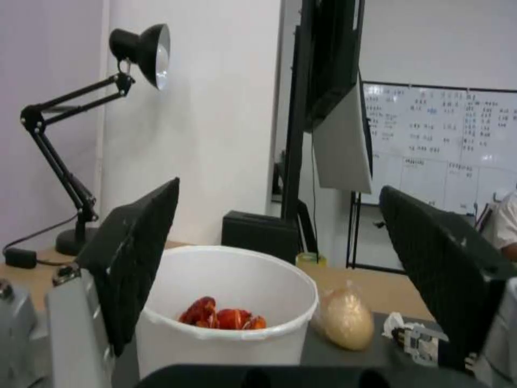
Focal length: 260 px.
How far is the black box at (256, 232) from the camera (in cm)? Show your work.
Physical size ≈ 20.0 cm
Edge pixels: (222, 223), (298, 244)
Size in pixels = √((298 - 222)² + (244 - 223)²) = 79 px
Distance = focal length × physical size / size in pixels = 260 × 20.0 / 79 = 65.8 cm
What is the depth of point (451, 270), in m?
0.09
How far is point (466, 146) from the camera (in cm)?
272.8
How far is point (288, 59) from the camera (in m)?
2.96
